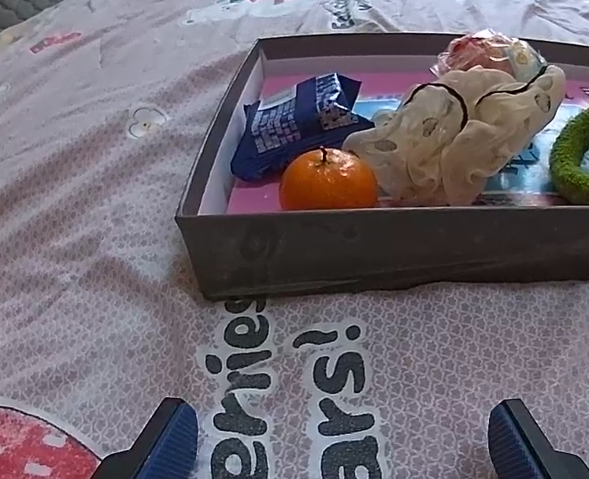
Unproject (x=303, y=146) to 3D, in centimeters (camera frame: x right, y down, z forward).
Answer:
(0.4, -4.3, 22.4)

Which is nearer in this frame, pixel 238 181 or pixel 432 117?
pixel 432 117

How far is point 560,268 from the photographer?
16.8cm

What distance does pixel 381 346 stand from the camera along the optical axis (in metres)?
0.153

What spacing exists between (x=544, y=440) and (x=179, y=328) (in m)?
0.124

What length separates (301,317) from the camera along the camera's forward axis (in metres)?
0.168

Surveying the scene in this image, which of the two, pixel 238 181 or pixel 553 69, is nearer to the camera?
pixel 553 69

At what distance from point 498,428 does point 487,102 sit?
0.128 metres

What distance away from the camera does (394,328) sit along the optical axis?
0.159 meters

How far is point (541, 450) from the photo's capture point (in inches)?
3.29

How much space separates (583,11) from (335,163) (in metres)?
0.533

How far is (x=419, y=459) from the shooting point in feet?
0.389

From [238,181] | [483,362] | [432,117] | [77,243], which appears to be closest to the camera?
[483,362]

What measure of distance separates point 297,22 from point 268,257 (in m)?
0.355

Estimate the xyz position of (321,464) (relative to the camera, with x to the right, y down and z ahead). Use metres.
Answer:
(0.006, 0.060, 0.121)

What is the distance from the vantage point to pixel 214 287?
0.598ft

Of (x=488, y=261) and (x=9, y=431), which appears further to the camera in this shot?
(x=488, y=261)

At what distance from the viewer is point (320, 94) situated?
23.2 cm

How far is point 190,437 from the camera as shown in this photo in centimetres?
11.6

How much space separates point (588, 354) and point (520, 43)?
188 millimetres

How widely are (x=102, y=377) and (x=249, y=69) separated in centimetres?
22.4

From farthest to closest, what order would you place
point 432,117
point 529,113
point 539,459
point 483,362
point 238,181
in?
1. point 238,181
2. point 432,117
3. point 529,113
4. point 483,362
5. point 539,459

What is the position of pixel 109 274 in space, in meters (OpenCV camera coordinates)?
(-0.077, 0.013, 0.193)
